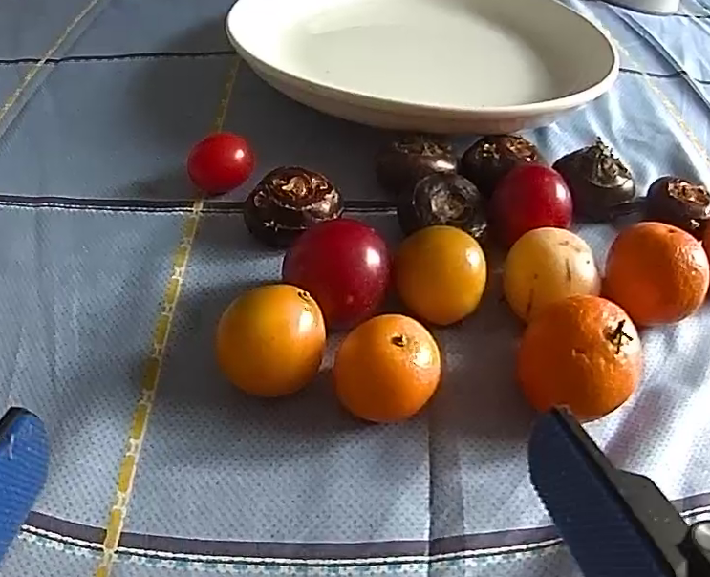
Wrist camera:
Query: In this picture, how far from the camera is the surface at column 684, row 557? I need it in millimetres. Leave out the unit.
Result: 69
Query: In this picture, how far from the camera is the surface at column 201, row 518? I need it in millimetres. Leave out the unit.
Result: 174
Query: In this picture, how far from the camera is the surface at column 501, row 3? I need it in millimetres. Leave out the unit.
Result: 422
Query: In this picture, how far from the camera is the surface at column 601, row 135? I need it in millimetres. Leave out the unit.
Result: 333
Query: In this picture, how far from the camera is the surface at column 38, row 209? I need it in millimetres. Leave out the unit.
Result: 268
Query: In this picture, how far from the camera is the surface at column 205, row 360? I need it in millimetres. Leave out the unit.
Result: 215
